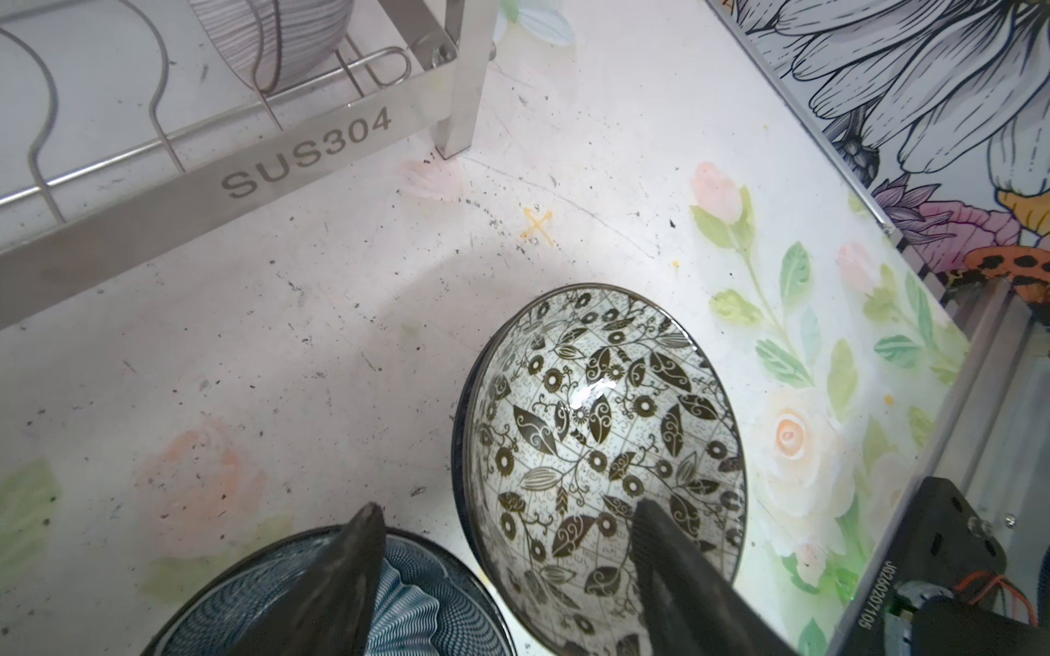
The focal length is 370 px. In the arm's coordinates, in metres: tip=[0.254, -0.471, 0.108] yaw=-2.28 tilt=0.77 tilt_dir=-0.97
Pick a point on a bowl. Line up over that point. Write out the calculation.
Bowl: pixel (596, 422)
Spot straight below the gripper: (485, 506)
Gap right in the picture ≈ 0.063 m
Gap up in the picture ≈ 0.025 m
Picture right, in the arm's axes = (cos(yaw), sin(yaw)) = (cos(-2.28), sin(-2.28)) = (-0.651, -0.759)
Picture up, in the arm's axes = (-sin(yaw), cos(yaw)) = (0.759, -0.651)
Move = gap right · picture right + gap up · picture up = 0.063 · (-0.651, -0.759) + 0.025 · (0.759, -0.651) = (-0.022, -0.064) m
New position = tip + move = (0.254, -0.471) + (-0.022, -0.064) = (0.232, -0.535) m
Distance to move = √((-0.022)² + (-0.064)²) = 0.068 m
Already lined up (within 0.02 m)? 0.068 ≥ 0.02, so no
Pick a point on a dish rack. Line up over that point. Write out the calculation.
Dish rack: pixel (111, 222)
Spot straight below the gripper: (485, 506)
Gap right in the picture ≈ -0.117 m
Gap up in the picture ≈ 0.079 m
Picture right, in the arm's axes = (cos(yaw), sin(yaw)) = (cos(-2.28), sin(-2.28)) = (-0.651, -0.759)
Picture up, in the arm's axes = (-sin(yaw), cos(yaw)) = (0.759, -0.651)
Move = gap right · picture right + gap up · picture up = -0.117 · (-0.651, -0.759) + 0.079 · (0.759, -0.651) = (0.136, 0.037) m
New position = tip + move = (0.254, -0.471) + (0.136, 0.037) = (0.390, -0.434) m
Distance to move = √(0.136² + 0.037²) = 0.141 m
Already lined up (within 0.02 m)? 0.141 ≥ 0.02, so no
